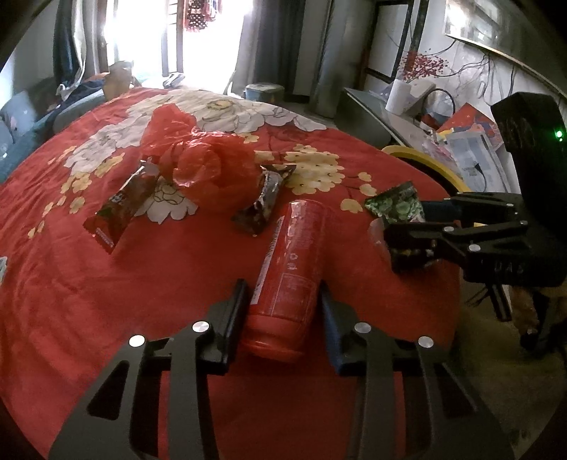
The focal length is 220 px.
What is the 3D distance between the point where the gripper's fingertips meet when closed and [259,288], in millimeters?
31

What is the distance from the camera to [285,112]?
0.899 feet

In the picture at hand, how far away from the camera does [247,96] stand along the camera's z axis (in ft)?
5.202

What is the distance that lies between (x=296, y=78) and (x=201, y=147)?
2.094 meters

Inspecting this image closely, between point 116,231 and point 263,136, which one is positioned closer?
point 116,231

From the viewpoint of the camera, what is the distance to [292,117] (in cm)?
26.9

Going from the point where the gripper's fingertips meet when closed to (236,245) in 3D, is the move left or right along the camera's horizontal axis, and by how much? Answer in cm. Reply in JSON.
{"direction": "left", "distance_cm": 2.9}

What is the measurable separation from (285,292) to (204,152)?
99 millimetres

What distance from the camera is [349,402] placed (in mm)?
83

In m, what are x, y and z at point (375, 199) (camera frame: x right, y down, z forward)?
(0.078, -0.027, 0.170)

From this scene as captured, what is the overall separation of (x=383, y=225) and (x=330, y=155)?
0.351ft

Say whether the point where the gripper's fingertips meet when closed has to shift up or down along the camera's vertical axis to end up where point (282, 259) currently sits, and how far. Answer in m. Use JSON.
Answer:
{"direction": "up", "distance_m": 0.021}

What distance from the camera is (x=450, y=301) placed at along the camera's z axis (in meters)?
0.124

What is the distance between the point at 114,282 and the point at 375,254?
0.179m

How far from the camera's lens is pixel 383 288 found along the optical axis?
127mm

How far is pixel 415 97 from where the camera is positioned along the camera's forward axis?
875 mm

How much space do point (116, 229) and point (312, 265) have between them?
0.131 meters

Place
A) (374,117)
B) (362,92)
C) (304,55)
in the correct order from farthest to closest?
(304,55), (362,92), (374,117)

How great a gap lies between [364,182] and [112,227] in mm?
215

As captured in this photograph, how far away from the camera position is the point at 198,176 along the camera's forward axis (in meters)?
0.122

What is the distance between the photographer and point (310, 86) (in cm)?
176.2

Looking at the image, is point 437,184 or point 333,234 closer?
point 333,234

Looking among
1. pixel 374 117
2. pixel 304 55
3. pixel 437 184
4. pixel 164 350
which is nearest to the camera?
pixel 164 350

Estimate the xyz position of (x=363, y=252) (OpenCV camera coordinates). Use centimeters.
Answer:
(5.7, 1.4, 14.4)

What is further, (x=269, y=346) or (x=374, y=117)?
(x=374, y=117)

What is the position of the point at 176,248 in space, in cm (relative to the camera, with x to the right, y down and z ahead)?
(-6.9, 1.1, 13.1)

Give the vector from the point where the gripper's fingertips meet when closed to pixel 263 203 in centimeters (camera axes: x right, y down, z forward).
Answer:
(-1.3, -5.5, 1.7)
